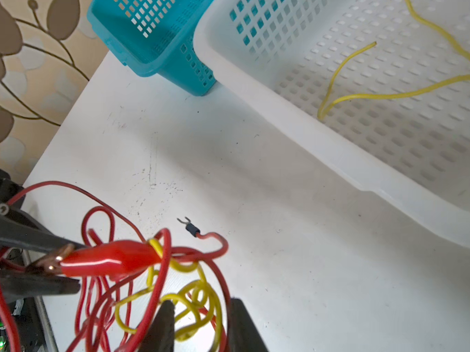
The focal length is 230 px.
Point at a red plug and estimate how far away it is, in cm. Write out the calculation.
Location: (117, 259)
Opposite edges: (62, 273), (154, 250)
Apparent size = sqrt((154 - 62)**2 + (273 - 250)**2) = 95 px
Real size ~ 3.8 cm
Depth = focal length * real size / apparent size = 230 * 3.8 / 95 = 9.2 cm
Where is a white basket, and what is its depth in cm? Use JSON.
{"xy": [432, 149], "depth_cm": 18.7}
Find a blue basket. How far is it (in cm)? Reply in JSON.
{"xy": [143, 16], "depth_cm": 41.1}
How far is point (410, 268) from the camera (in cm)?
17.8
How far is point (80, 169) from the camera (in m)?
0.442
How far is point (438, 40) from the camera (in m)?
0.207
